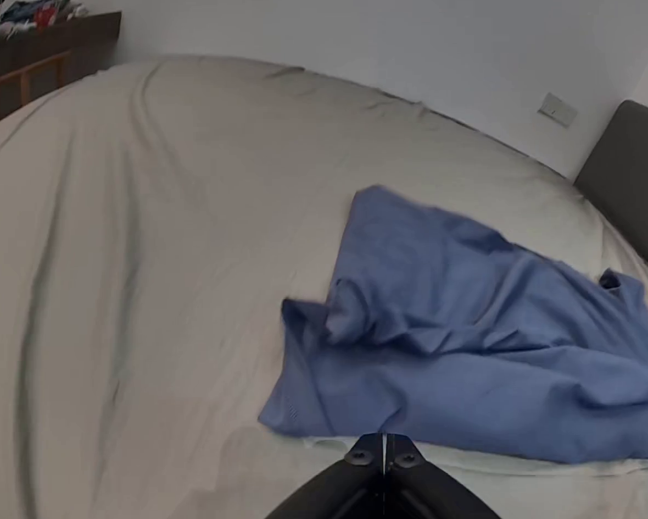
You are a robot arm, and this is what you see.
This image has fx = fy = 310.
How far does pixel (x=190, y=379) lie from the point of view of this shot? 7.4 inches.
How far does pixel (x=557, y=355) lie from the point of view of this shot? 9.1 inches.
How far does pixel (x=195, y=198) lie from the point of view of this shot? 13.4 inches.
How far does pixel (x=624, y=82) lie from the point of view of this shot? 30.5 inches.
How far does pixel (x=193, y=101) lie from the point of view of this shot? 23.9 inches.
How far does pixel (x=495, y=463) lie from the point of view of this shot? 6.7 inches.
